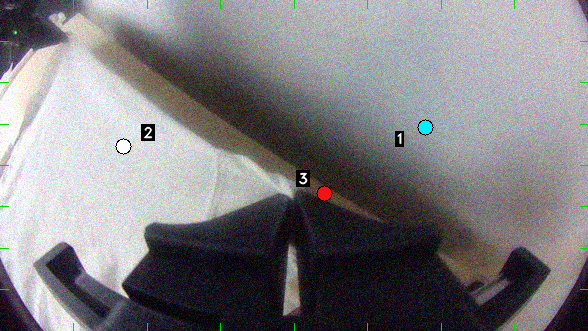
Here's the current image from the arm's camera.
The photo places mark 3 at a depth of 200 mm.
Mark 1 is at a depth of 218 mm.
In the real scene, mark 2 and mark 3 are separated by 217 mm, point to point.
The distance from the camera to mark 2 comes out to 168 mm.
